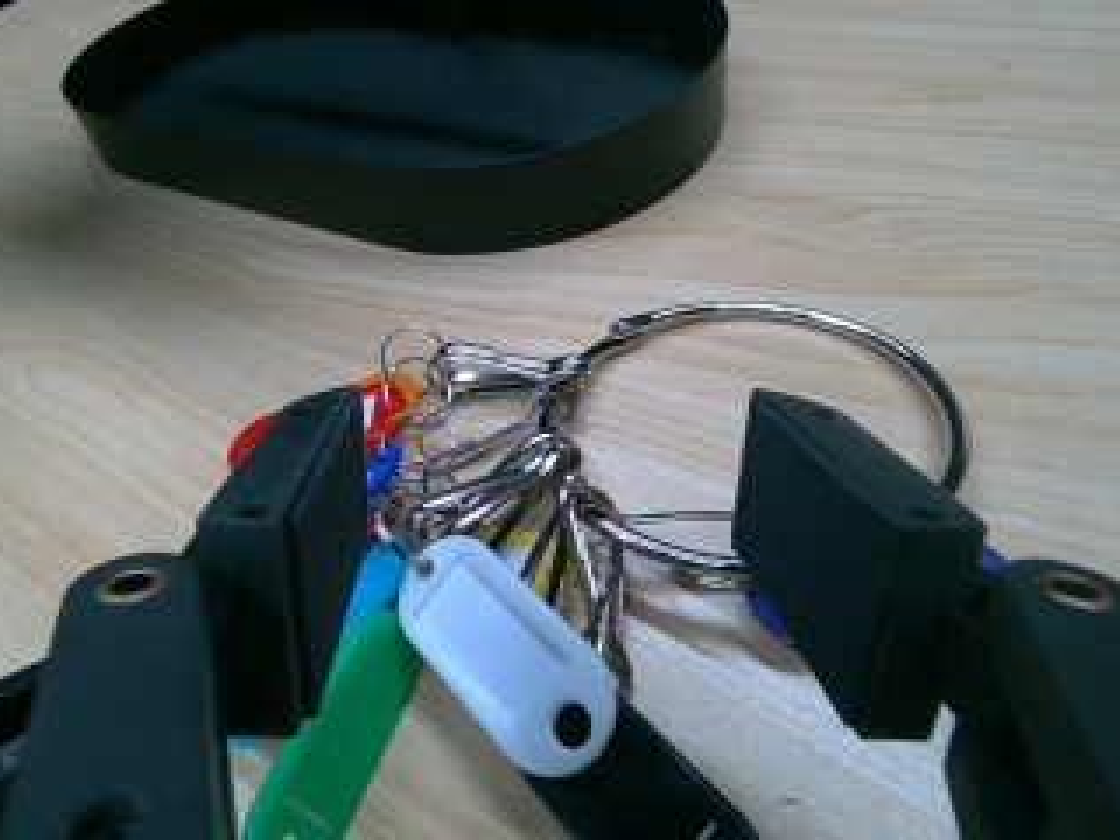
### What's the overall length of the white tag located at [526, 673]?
4.2 centimeters

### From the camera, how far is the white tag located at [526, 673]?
12.1 centimeters

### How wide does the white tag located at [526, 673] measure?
2.0 centimeters

